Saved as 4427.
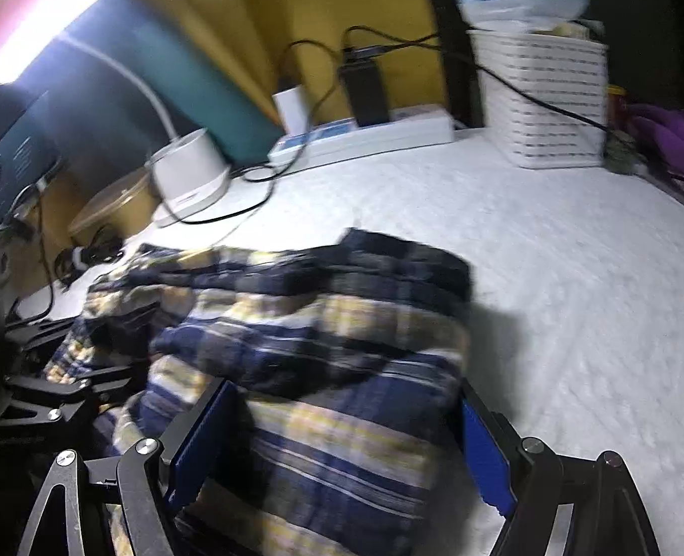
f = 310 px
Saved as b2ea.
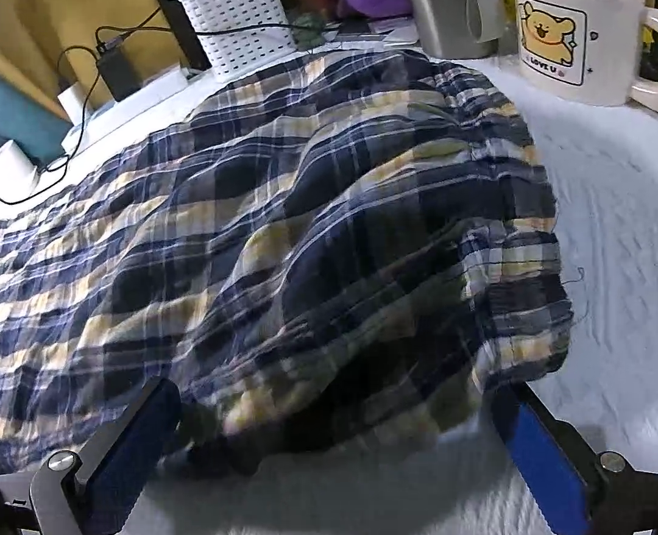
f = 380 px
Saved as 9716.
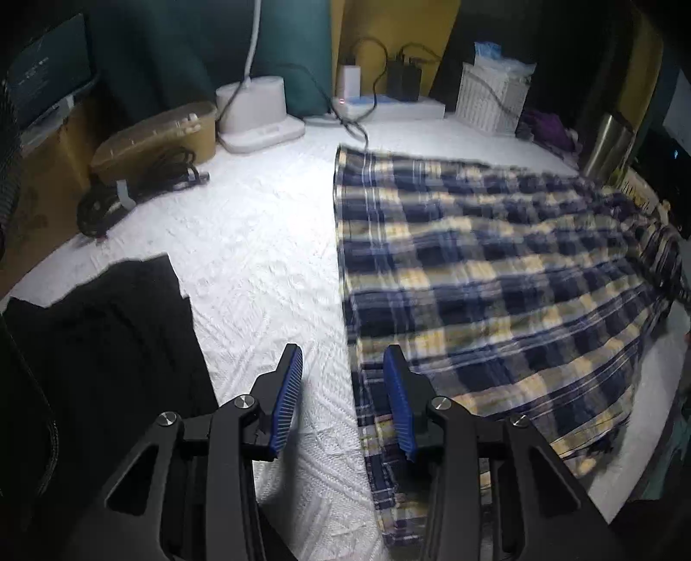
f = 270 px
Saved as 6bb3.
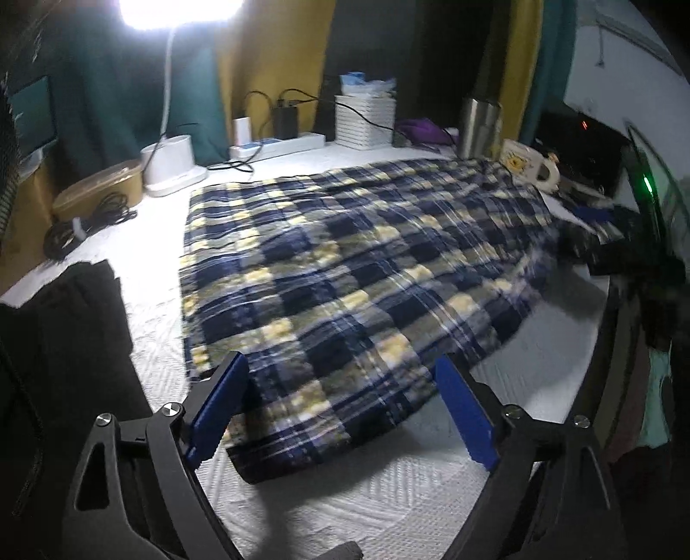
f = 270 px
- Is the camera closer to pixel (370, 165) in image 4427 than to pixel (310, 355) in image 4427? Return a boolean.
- False
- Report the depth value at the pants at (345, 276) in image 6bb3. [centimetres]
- Approximately 16.8 centimeters
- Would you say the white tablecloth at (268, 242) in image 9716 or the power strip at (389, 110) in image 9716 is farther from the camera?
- The power strip
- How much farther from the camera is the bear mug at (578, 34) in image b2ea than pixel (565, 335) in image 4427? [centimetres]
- 3.3 centimeters
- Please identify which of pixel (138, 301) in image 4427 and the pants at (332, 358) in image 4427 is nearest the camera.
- The pants at (332, 358) in image 4427
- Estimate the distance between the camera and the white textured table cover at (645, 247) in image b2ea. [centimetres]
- Approximately 12.0 centimeters
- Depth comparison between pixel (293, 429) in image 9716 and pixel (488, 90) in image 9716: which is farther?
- Pixel (488, 90) in image 9716
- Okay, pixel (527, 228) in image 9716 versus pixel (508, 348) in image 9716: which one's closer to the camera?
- Pixel (508, 348) in image 9716
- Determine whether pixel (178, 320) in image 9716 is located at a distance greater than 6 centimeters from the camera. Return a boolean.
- True
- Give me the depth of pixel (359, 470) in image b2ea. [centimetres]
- Approximately 10.8 centimeters
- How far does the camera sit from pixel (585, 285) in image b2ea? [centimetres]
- Approximately 12.0 centimeters
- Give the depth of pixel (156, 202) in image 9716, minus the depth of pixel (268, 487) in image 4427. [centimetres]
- 12.6 centimeters
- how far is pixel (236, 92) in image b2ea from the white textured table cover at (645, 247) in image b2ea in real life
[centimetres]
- Approximately 23.3 centimeters
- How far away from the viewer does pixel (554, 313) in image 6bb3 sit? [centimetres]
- Approximately 19.5 centimeters
